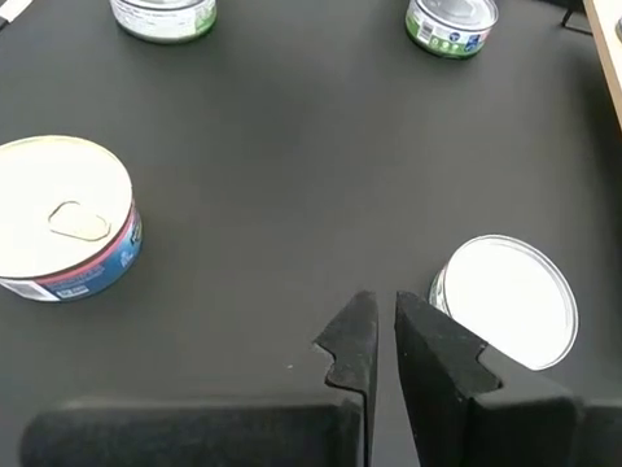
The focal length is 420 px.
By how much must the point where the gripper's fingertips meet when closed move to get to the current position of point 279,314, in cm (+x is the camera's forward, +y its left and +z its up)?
(14.7, 3.8, -3.0)

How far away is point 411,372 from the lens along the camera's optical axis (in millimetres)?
85

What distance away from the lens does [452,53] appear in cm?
39.7

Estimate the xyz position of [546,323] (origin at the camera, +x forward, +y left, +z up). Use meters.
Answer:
(0.236, -0.139, -0.053)

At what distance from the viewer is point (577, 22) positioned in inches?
18.75

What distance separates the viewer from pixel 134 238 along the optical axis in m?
0.25

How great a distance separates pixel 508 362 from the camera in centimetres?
6.7

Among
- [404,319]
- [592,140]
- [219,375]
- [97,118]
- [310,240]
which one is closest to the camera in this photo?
[404,319]

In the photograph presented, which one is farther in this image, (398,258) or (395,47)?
(395,47)

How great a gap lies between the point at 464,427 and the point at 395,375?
0.644ft

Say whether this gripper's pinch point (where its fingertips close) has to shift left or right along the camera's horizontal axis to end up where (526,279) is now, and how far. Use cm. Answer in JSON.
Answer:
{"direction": "right", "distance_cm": 11.4}

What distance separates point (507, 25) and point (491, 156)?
0.21 metres

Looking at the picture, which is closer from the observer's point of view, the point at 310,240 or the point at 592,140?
the point at 310,240

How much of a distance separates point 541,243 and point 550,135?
12.4 centimetres

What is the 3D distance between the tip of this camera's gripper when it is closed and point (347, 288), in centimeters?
16.2

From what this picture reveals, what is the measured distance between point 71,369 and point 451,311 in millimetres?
206

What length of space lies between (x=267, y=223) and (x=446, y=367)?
22.7 centimetres

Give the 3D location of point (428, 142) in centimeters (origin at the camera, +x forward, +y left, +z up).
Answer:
(34.3, -9.8, 7.6)

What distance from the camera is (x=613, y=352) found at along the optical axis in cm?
26.8

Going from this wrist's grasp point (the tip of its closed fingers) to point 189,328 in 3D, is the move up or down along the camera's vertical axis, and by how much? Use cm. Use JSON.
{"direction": "down", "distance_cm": 3.5}

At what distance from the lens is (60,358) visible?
0.23m

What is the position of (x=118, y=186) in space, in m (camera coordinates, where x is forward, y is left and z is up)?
(0.236, 0.103, 0.025)

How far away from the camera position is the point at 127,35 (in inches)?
14.11

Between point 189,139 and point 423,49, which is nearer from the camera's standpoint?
point 189,139

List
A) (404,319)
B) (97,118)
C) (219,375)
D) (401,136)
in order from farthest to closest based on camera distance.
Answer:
(401,136)
(97,118)
(219,375)
(404,319)

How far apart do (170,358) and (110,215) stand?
82 millimetres

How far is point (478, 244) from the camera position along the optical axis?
0.26 m
